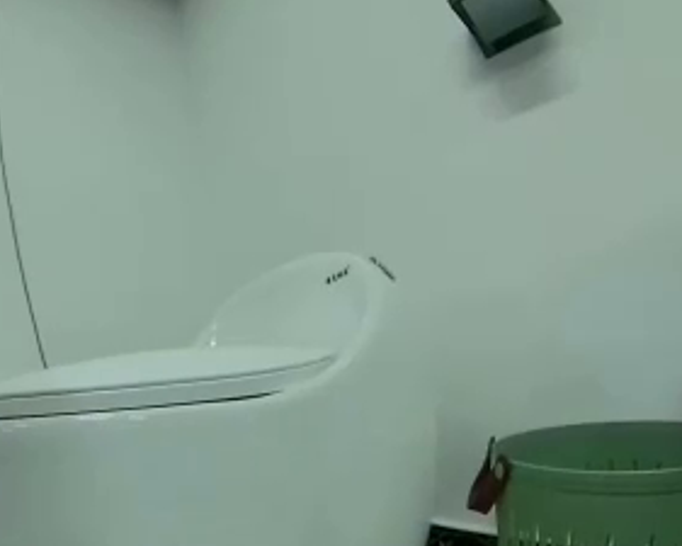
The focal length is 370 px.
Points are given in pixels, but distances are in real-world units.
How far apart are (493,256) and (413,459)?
18.79 inches

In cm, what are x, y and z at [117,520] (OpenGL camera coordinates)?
(-14.6, -17.4, -18.5)

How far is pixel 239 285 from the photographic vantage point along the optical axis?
122.3 cm

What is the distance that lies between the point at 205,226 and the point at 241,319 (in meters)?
0.803

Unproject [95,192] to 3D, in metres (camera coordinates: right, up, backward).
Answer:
(-0.768, 0.310, -1.052)

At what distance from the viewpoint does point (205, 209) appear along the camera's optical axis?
139.5cm

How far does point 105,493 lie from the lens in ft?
0.611

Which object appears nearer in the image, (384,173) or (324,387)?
(324,387)

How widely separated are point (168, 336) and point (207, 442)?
96.9 centimetres

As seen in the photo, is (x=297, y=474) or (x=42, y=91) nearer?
(x=297, y=474)

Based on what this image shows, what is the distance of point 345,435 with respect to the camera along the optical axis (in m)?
0.350

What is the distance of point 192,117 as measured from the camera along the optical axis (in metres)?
1.520

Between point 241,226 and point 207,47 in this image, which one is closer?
point 241,226

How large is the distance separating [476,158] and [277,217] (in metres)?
0.579

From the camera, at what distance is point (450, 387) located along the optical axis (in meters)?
0.791

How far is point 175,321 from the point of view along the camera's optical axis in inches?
44.68

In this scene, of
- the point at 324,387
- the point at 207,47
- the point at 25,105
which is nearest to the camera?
the point at 324,387

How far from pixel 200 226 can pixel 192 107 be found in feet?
1.986

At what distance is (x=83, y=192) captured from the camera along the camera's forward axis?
1018mm

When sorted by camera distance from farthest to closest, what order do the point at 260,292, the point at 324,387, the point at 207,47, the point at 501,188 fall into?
the point at 207,47
the point at 501,188
the point at 260,292
the point at 324,387

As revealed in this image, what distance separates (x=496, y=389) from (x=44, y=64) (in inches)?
67.95

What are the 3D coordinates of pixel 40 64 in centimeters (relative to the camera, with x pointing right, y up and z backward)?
(-99.9, 87.7, -104.3)

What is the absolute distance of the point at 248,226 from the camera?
48.50 inches
